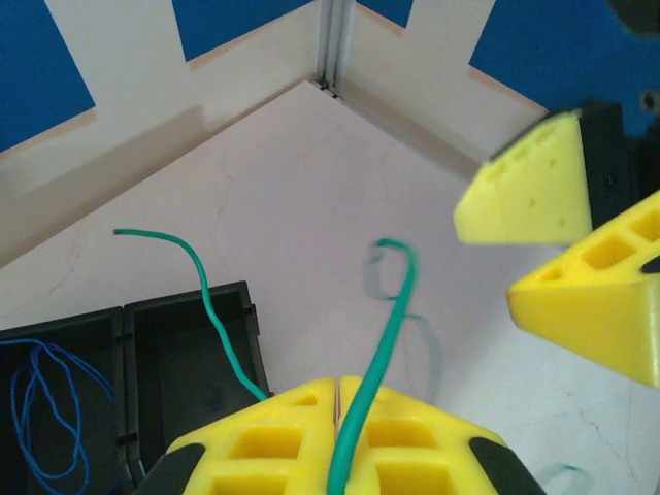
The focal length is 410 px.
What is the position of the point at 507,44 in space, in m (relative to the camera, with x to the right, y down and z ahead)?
(0.229, -0.261, 0.519)

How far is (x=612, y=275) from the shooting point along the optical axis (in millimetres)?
96

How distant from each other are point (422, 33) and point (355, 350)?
1.507 ft

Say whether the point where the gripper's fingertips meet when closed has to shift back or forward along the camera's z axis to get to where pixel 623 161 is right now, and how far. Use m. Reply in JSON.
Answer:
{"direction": "forward", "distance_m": 0.071}

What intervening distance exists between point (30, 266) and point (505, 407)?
0.581 meters

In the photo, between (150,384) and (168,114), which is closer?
(150,384)

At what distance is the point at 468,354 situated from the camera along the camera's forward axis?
18.91 inches

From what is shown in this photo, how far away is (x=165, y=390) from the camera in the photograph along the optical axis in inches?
16.68

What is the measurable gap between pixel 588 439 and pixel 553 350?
0.101 meters

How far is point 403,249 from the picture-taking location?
54.1cm

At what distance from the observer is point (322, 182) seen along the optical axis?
1.957 feet

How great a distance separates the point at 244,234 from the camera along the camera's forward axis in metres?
0.537

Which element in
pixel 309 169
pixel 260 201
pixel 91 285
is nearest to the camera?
pixel 91 285

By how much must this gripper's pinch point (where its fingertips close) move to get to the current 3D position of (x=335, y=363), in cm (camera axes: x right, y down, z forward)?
(0.4, 9.7, 36.6)

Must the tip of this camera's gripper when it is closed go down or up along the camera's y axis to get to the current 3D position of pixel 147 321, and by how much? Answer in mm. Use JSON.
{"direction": "down", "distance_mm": 40}

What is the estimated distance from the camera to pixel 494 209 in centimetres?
17.2

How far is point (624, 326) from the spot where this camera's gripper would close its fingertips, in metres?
0.071

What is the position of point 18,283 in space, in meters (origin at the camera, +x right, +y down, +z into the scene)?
(-0.367, 0.042, 0.472)

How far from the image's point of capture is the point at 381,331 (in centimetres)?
48.5

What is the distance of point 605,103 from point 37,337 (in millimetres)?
460

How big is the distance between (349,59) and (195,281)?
0.470 meters

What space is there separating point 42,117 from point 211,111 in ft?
0.755

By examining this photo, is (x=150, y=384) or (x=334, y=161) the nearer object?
(x=150, y=384)

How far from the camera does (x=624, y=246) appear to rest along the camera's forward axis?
0.103m

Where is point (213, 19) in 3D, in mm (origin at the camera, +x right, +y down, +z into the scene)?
(-146, -286, 504)

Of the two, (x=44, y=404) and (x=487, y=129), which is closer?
(x=44, y=404)

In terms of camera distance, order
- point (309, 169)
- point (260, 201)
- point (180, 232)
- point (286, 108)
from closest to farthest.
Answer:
point (180, 232) → point (260, 201) → point (309, 169) → point (286, 108)
